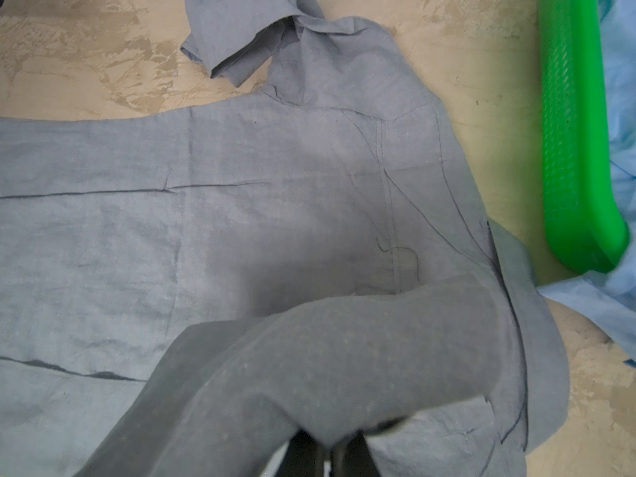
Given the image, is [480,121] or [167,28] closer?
[480,121]

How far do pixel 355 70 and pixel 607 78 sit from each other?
0.712 ft

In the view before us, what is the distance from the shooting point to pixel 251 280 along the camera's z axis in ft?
0.850

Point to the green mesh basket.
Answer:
[572,144]

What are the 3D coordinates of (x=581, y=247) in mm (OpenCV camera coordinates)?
(189, 6, 186)

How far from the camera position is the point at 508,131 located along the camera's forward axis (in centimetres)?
26.6

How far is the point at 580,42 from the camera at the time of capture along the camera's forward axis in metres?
0.172

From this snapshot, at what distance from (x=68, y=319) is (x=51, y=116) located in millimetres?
238

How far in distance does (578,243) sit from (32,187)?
531mm

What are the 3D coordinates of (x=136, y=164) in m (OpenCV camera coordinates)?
(-0.202, -0.077, 0.305)

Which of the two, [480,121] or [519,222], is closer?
[519,222]

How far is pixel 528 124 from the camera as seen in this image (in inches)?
10.44

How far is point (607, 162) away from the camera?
0.153 metres

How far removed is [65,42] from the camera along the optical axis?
363 mm

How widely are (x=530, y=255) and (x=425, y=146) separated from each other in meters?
0.135

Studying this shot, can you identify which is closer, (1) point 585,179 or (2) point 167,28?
(1) point 585,179

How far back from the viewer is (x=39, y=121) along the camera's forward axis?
0.336 meters

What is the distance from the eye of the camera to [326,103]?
27.3 cm
